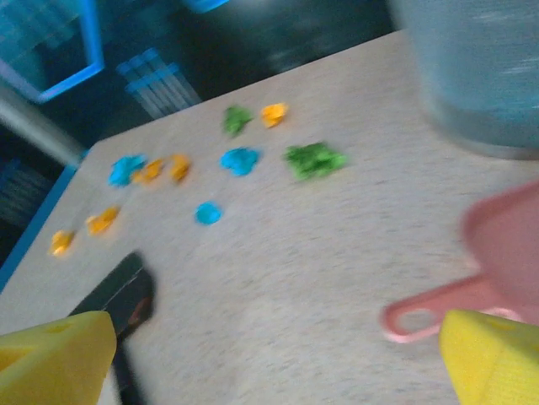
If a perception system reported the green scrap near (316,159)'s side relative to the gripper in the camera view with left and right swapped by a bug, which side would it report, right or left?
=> left
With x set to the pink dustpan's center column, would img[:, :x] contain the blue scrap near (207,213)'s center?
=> yes
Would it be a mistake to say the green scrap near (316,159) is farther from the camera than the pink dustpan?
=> no
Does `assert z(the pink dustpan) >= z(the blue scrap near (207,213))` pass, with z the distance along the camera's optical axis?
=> no
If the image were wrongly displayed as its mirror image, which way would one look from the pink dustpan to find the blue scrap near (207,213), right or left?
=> right
